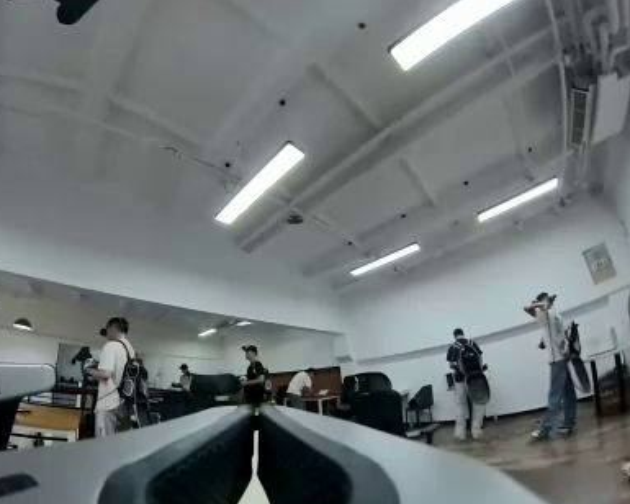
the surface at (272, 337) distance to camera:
6.52 m
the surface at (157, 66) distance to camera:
1.80 m
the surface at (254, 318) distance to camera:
3.82 m
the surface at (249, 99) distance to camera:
2.32 m
